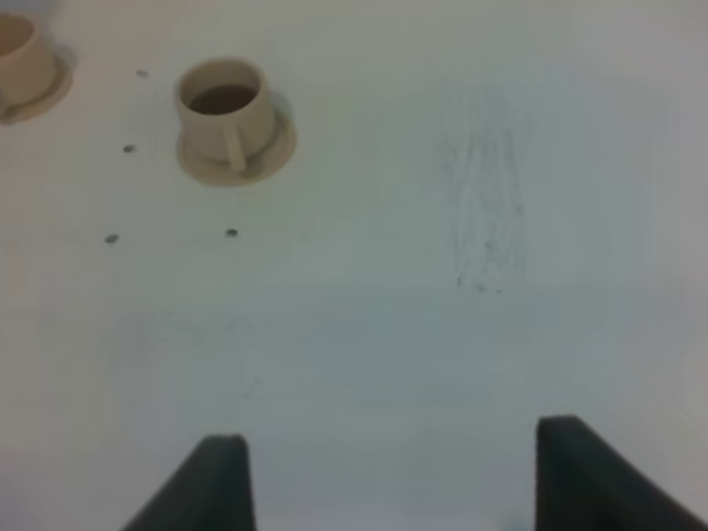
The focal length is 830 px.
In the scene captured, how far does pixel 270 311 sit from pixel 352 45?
0.658 ft

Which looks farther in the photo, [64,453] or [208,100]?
[208,100]

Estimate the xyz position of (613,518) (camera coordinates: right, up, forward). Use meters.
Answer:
(0.027, -0.026, 0.088)

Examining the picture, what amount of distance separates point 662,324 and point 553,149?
11.8 centimetres

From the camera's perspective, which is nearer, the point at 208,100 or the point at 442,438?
the point at 442,438

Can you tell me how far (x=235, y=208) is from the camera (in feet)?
1.431

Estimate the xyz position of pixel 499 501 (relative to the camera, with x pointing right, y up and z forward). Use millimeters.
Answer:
(58, -93, 332)

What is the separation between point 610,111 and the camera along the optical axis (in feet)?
1.521

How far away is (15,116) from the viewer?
0.490 m

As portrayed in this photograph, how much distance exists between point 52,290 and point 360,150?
0.175 m

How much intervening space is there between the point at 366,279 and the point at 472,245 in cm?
5.6

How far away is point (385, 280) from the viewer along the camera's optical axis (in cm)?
40.2

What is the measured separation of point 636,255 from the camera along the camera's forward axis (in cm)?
40.2

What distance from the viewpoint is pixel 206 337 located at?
15.28 inches

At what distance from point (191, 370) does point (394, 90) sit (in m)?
0.208

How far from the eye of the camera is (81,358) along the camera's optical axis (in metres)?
0.385

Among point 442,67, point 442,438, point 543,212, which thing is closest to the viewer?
point 442,438

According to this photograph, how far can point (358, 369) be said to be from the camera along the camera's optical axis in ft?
1.223

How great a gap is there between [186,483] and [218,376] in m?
0.279

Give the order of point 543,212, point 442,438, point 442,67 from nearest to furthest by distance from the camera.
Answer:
point 442,438
point 543,212
point 442,67

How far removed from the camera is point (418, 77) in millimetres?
491

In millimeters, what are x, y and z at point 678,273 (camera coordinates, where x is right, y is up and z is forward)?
(153, -4, 394)
